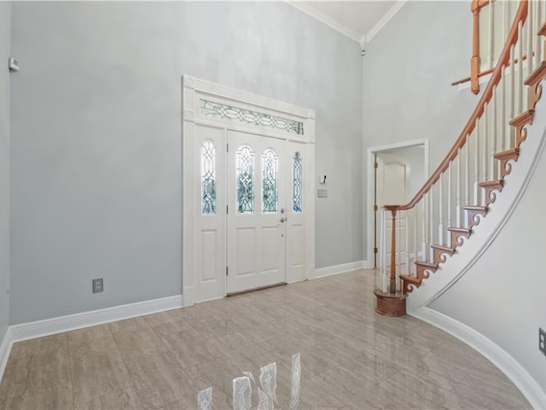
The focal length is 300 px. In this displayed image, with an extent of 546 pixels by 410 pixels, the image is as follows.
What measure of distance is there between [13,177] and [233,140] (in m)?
2.13

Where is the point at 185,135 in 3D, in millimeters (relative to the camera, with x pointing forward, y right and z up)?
(3344, -974, 776)

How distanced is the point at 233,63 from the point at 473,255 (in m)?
3.31

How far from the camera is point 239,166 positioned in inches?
151

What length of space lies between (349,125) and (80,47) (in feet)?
12.5

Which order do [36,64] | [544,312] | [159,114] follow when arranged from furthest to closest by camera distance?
[159,114]
[36,64]
[544,312]

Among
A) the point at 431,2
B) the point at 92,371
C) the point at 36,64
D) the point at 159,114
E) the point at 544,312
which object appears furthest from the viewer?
the point at 431,2

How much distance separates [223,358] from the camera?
224 centimetres

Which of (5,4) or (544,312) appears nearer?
(544,312)

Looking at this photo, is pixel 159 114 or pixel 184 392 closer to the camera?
pixel 184 392

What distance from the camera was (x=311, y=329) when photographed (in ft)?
8.95

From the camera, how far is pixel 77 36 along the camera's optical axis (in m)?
2.79

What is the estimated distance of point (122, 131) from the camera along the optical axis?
119 inches

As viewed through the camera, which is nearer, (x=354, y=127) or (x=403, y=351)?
(x=403, y=351)

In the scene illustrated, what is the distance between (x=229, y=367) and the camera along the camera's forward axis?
6.97ft

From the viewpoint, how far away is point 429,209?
114 inches

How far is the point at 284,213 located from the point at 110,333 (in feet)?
8.04

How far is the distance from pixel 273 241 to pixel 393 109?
2.90 m

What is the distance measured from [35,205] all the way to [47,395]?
155 centimetres

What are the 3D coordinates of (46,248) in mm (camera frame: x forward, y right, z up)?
(2675, -1989, -384)

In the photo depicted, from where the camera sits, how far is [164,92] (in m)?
3.24

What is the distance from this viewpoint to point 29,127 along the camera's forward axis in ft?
8.52

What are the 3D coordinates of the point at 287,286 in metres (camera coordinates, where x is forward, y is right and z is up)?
(4.14, 0.21, -1.13)
